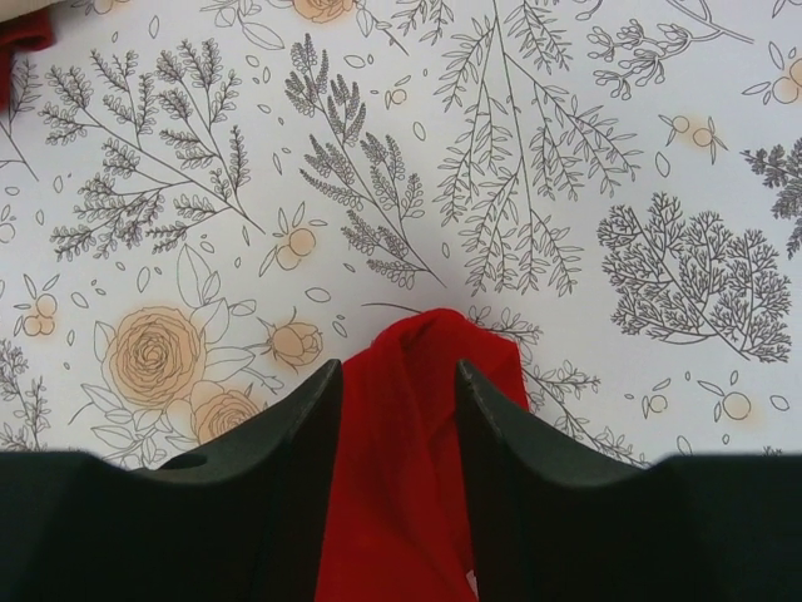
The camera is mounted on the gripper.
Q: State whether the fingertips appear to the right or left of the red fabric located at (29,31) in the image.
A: Right.
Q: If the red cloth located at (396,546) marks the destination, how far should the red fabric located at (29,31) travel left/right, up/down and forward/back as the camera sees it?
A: 15.1 cm to the right; 19.2 cm down; 3.8 cm back.
